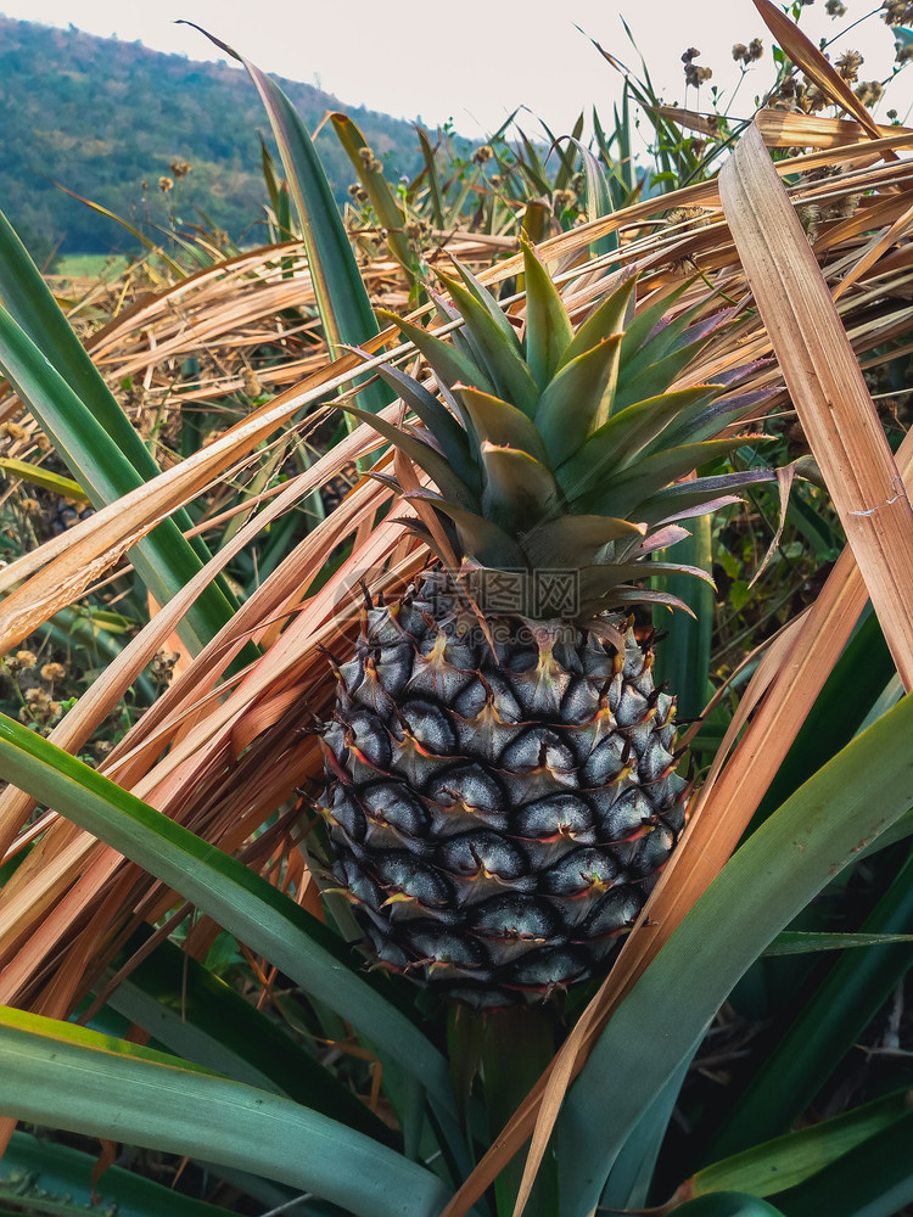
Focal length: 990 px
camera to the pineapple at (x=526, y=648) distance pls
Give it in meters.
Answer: Approx. 0.338 m.
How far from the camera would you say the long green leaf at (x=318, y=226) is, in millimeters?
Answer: Approx. 514 mm.
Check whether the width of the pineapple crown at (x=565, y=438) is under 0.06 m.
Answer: No.
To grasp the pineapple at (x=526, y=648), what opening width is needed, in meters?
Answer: Approx. 0.108 m.
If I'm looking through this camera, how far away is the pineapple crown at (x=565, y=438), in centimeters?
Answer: Approx. 33.1 cm.
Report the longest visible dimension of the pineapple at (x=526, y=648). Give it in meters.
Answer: Approx. 0.250 m.
